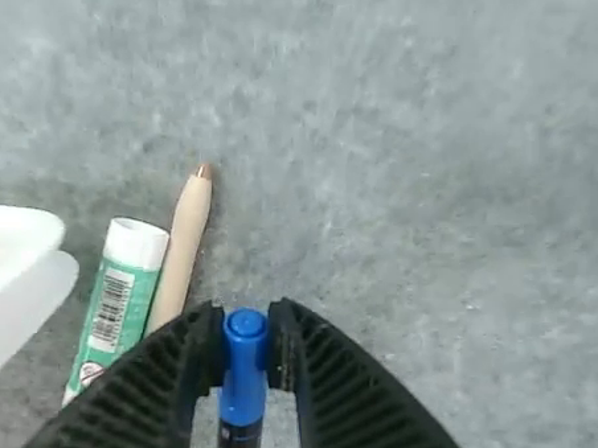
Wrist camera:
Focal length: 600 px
Please tell me the depth of the blue-capped black pen at [240, 397] as seen from the camera. Answer in centimetres.
13.4cm.
Give me the depth of the spot at pixel [499, 243]. Answer in centimetres.
20.5cm.
Tell me the distance between the spot at pixel [12, 81] and the blue-capped black pen at [240, 397]. Answer in centimetres.
13.4cm.
